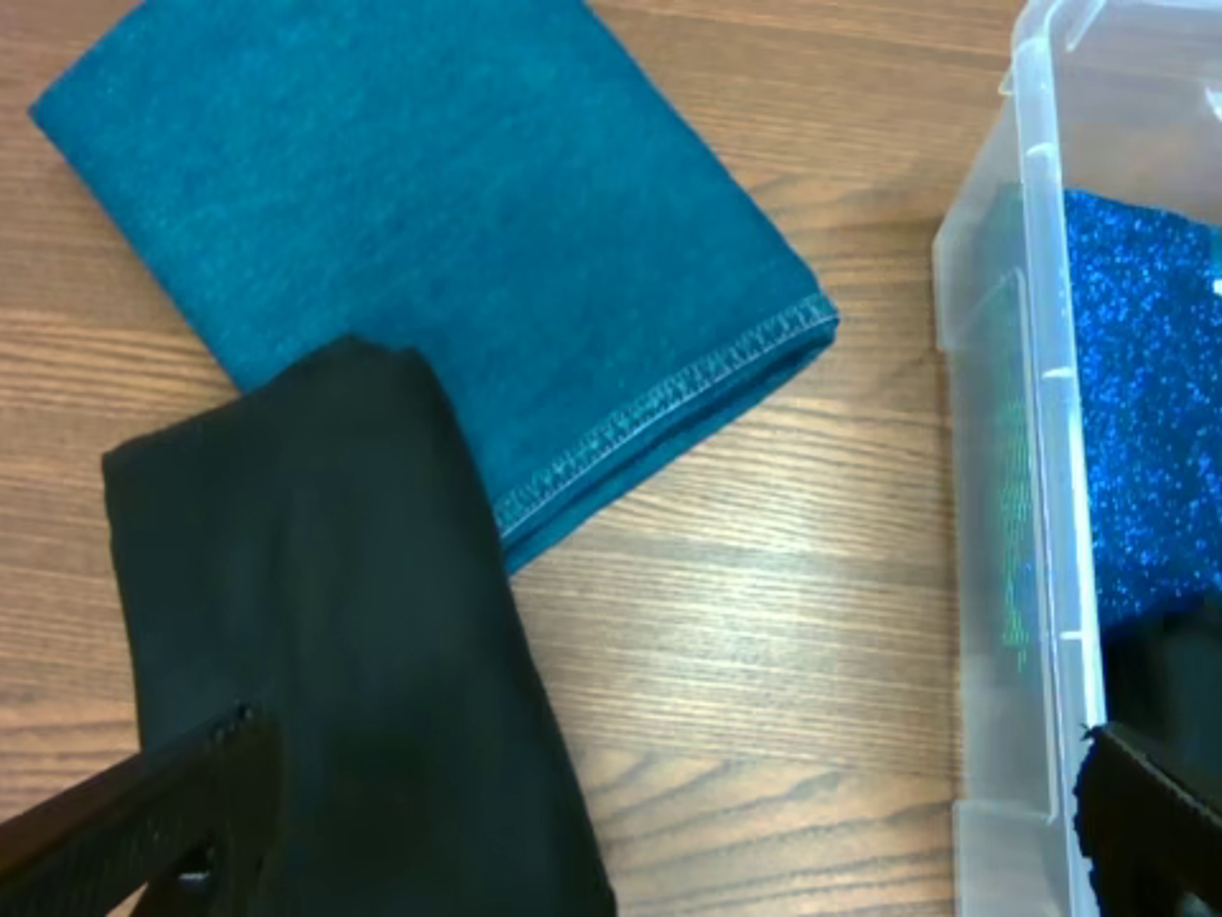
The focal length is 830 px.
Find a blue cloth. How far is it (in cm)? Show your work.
Pixel: (411, 174)
Edges: (238, 381), (627, 56)
Span in the image = √((627 − 238)² + (381 − 56)²) = 507 px
Real span ≈ 21.9 cm
Depth = focal length × real span / span in the image = 830 × 21.9 / 507 = 35.9 cm
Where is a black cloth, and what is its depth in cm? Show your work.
Pixel: (314, 589)
Edges: (140, 734), (516, 614)
Span in the image = √((516 − 140)² + (734 − 614)²) = 395 px
Real span ≈ 14.6 cm
Depth = focal length × real span / span in the image = 830 × 14.6 / 395 = 30.7 cm
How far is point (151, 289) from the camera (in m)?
0.380
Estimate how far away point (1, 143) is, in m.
0.393
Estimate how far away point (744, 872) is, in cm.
33.7
